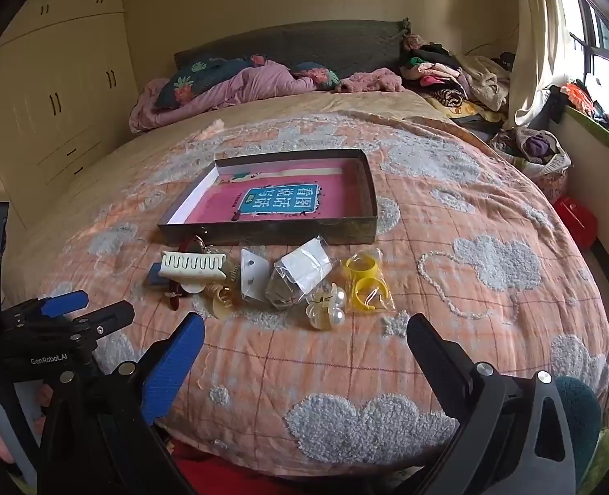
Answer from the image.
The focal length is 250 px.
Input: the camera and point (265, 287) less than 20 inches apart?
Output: Yes
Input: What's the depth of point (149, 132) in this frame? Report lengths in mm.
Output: 1328 millimeters
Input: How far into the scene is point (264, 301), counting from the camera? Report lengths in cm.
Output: 24.9 centimeters
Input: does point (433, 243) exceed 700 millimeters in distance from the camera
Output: No
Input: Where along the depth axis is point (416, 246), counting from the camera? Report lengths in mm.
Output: 284 millimeters
